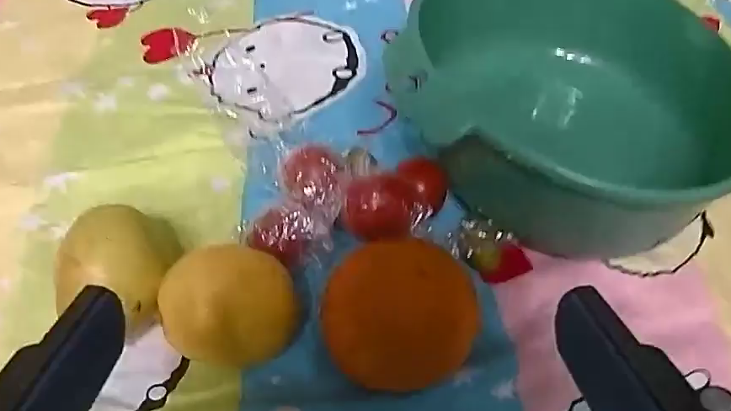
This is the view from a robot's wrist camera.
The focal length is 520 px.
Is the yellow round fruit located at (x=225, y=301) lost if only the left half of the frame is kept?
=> no
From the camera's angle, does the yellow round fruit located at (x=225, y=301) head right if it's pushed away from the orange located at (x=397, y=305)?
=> no
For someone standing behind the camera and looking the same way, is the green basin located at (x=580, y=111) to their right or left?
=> right
